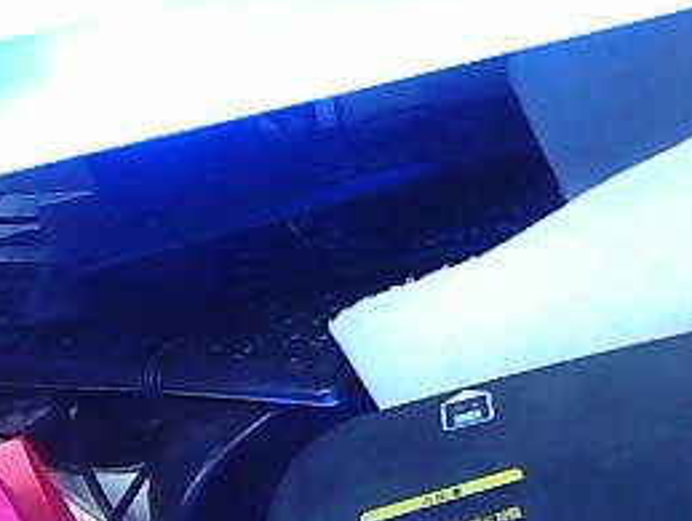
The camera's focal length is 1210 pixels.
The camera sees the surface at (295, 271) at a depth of 694 mm.
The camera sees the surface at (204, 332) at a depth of 690 mm.
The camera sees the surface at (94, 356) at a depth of 697 mm.
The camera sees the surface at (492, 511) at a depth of 475 mm.
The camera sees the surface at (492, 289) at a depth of 545 mm.
